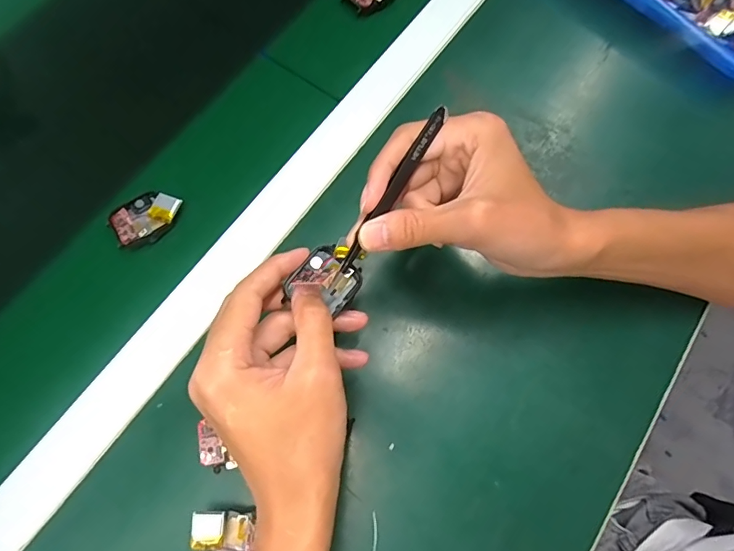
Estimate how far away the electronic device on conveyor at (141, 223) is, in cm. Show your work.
Opposite edges: (116, 235), (183, 200)
True size across the view ≈ 5.9 cm
Size in pixels = √((183 - 116)² + (235 - 200)²) = 76 px
Focal length ≈ 450 px
Distance = focal length × true size / size in pixels = 450 × 5.9 / 76 = 34.9 cm
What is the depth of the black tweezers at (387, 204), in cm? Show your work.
Opposite edges: (444, 107), (329, 287)
True size across the view ≈ 12.1 cm
Size in pixels = √((444 - 329)² + (287 - 107)²) = 214 px
Distance = focal length × true size / size in pixels = 450 × 12.1 / 214 = 25.4 cm
